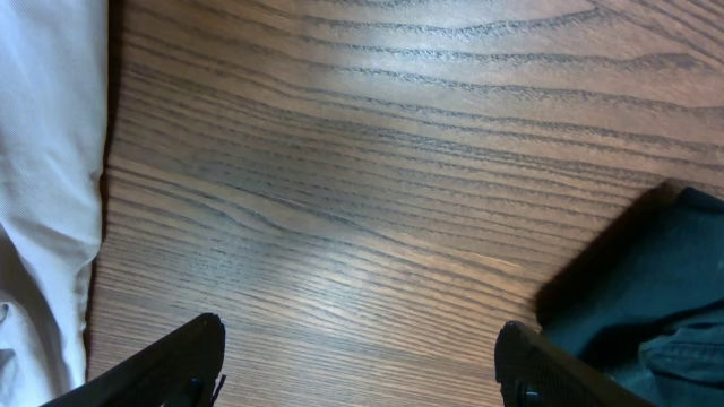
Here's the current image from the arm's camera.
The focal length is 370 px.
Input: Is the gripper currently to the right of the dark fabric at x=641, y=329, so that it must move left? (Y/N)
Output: N
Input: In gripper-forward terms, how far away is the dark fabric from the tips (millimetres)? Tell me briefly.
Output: Roughly 70 mm ahead of the tips.
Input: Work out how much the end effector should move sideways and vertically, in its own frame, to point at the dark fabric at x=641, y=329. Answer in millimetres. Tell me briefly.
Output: You'd move 145 mm to the right and 69 mm down.
